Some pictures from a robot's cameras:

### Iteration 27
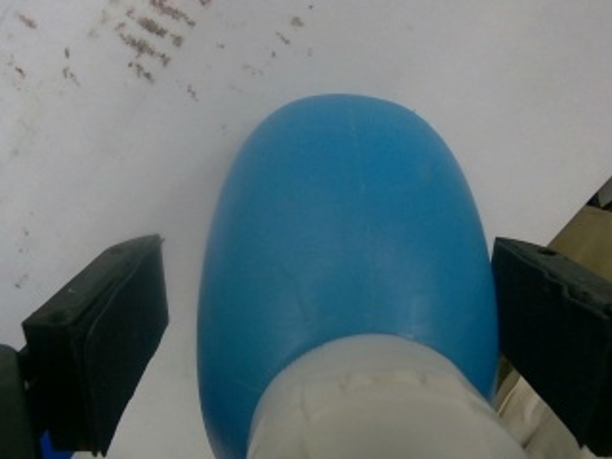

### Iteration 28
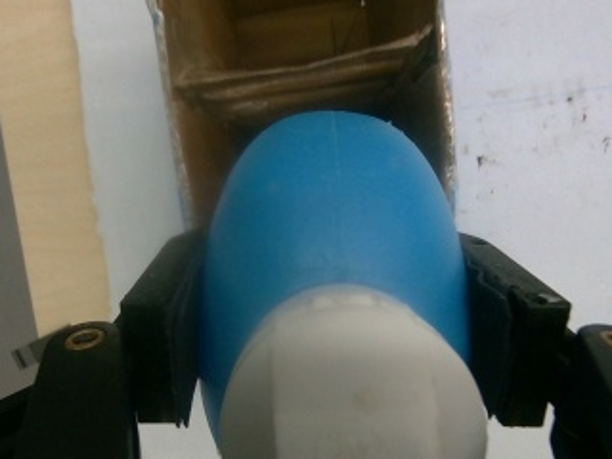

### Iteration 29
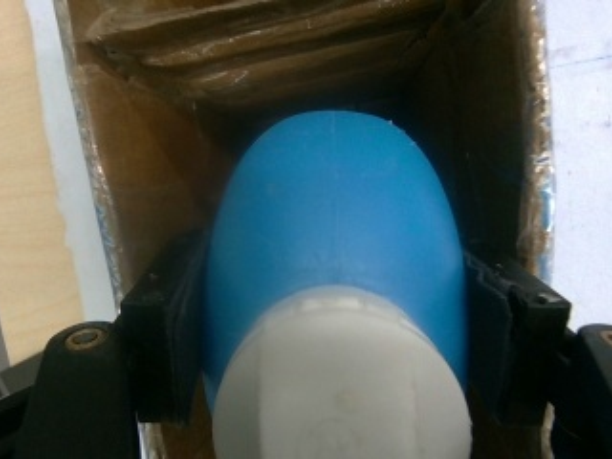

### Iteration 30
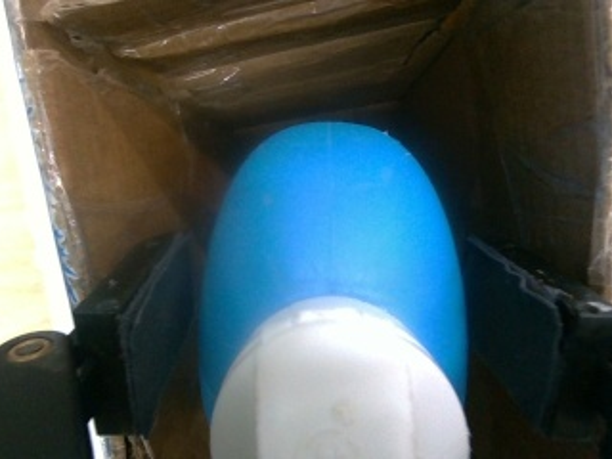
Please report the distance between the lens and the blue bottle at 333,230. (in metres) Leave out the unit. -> 0.07
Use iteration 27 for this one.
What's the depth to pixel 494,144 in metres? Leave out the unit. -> 0.23
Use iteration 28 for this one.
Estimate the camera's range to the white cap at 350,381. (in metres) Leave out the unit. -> 0.05
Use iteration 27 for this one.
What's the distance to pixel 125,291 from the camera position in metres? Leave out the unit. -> 0.08
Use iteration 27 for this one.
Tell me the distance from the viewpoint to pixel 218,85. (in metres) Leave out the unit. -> 0.21
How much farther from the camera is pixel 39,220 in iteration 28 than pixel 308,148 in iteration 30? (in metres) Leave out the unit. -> 0.27
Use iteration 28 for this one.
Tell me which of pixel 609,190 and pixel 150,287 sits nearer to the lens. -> pixel 150,287
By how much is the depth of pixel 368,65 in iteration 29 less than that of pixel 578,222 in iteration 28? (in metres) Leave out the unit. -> 0.15
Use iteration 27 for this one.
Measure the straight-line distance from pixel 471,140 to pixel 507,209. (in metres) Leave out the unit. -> 0.04
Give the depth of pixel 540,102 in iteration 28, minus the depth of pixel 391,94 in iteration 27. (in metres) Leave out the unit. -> 0.10
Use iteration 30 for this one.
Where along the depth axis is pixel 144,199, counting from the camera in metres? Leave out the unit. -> 0.11
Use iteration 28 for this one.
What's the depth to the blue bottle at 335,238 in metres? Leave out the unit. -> 0.07
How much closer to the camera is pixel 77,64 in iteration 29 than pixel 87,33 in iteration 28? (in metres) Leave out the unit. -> 0.23
